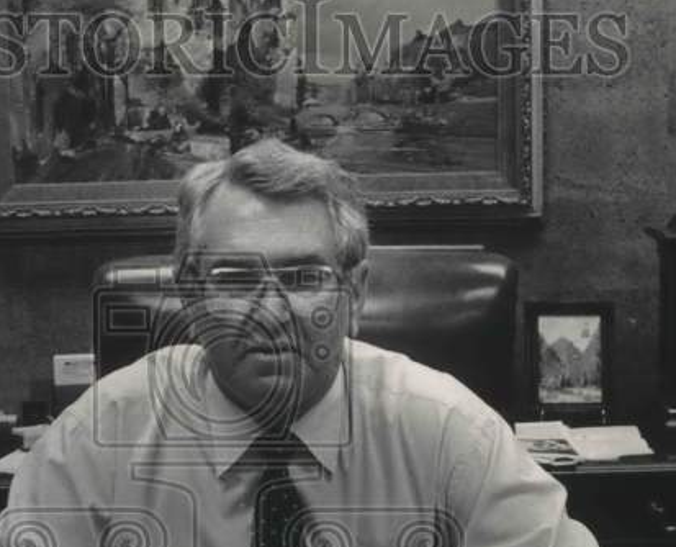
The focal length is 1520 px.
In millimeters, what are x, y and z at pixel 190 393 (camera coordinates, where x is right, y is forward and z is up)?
(-179, 1846, -146)

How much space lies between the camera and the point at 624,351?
2.70 metres

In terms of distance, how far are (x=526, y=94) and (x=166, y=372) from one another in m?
1.01

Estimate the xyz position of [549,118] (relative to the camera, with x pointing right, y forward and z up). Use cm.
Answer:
(36, 265, 26)

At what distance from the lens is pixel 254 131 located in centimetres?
254

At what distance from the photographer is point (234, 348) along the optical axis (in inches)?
71.8

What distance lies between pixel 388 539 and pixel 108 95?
103 centimetres

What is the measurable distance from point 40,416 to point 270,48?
72cm

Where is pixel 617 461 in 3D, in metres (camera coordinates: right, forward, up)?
(0.44, 2.42, -0.30)

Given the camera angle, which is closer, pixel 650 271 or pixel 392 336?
pixel 392 336

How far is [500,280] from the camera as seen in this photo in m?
2.18

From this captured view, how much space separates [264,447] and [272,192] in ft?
1.01

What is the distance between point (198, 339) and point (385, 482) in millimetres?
288

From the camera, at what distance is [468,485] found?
1.84 metres

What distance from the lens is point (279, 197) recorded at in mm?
1784

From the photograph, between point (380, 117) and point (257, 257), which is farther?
point (380, 117)

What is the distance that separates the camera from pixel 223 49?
2591 mm

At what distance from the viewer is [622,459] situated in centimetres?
243

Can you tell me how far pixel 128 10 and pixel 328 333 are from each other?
0.91 metres

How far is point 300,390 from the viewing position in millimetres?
1848

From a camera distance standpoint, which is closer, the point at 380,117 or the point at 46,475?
the point at 46,475
